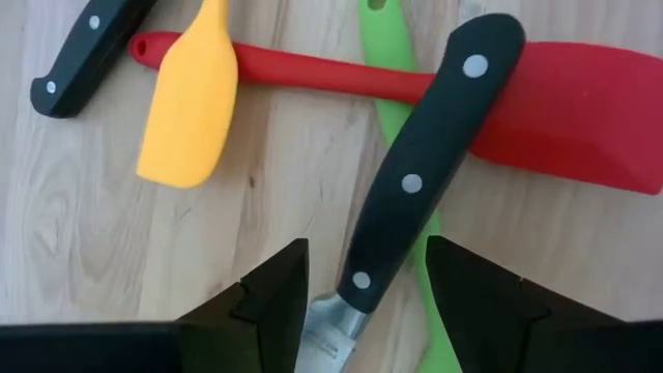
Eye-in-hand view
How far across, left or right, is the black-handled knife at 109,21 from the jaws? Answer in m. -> 0.105 metres to the left, roughly.
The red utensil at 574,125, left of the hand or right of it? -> Right.
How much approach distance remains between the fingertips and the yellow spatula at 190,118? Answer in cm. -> Approx. 3.1 centimetres.
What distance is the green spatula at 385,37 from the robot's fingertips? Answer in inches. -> 2.9 inches from the fingertips.
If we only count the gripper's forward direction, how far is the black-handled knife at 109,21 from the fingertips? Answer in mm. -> About 59 millimetres, forward only.
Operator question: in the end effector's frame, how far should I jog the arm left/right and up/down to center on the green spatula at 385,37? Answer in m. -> Go 0.008 metres to the right and 0.066 metres up.
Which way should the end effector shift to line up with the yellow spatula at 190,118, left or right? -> Looks like left.
